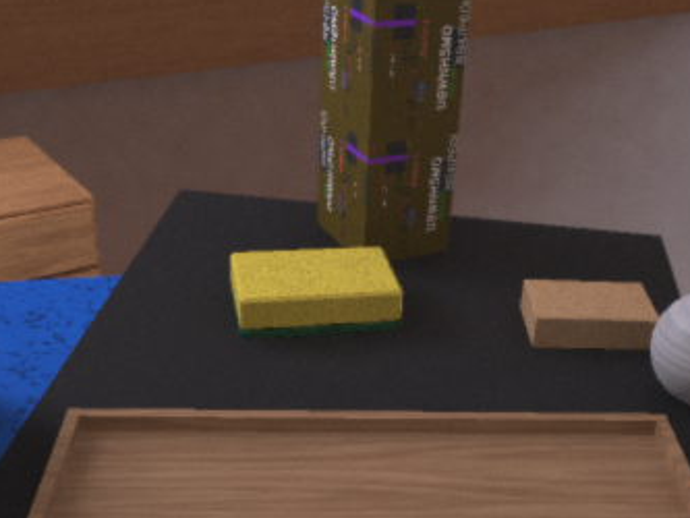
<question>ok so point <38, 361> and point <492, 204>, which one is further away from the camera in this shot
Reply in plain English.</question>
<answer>That would be point <492, 204>.</answer>
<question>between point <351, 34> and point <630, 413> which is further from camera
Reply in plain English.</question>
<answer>That would be point <351, 34>.</answer>
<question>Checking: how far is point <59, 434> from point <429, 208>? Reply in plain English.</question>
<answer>It's about 304 mm.</answer>
